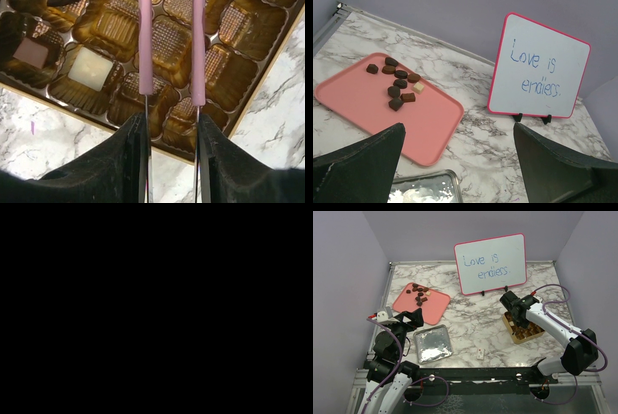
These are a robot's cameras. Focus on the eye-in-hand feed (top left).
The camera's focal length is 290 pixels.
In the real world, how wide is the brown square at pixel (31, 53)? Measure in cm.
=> 1.9 centimetres
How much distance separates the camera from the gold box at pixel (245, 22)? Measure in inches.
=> 9.8 inches
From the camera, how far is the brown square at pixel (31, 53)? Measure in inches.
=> 7.8 inches
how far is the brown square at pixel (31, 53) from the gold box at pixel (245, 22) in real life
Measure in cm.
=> 16.9 centimetres
